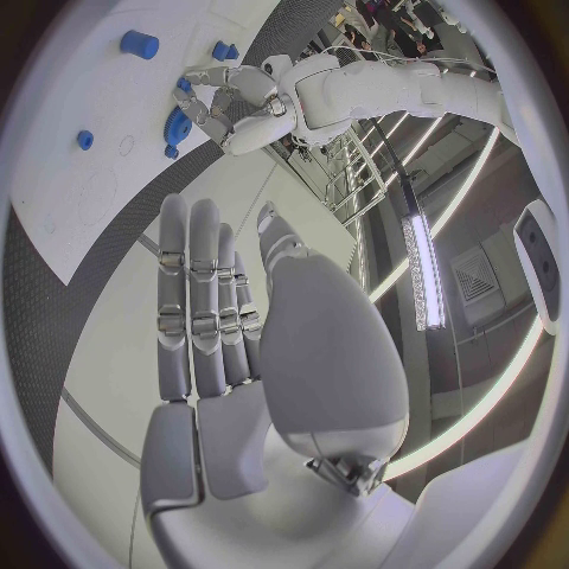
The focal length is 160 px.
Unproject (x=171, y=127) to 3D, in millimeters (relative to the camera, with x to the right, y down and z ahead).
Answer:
(-164, -191, 164)

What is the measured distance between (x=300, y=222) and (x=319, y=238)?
180 mm

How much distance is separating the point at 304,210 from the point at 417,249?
858mm

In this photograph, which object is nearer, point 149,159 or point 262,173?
point 149,159

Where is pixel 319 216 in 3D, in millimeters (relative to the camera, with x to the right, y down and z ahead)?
(321, -429, 1193)

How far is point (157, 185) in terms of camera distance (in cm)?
23.9

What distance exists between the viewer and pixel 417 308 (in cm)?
43.4

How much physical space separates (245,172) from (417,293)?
4.163 ft

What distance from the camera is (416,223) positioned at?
0.47 metres

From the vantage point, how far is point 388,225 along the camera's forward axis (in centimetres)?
203.8

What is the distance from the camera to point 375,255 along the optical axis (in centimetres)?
208.4

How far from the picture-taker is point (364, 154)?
1018 mm

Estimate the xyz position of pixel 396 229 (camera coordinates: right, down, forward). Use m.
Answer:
(1.721, -0.642, 1.907)

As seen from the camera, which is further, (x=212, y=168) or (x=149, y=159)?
(x=212, y=168)

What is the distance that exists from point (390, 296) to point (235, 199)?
192.9 centimetres

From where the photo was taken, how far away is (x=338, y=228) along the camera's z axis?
1233 mm

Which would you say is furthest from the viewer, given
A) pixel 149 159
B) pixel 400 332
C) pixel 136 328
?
pixel 400 332

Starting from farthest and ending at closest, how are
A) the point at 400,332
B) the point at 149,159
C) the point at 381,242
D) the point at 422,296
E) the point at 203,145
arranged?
the point at 381,242
the point at 400,332
the point at 422,296
the point at 203,145
the point at 149,159

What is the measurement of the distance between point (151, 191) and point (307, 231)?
106.9cm

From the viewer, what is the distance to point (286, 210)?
1.16m

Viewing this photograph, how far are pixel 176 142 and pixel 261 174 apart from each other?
3.700 ft

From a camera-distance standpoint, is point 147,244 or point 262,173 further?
point 262,173

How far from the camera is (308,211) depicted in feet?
3.87
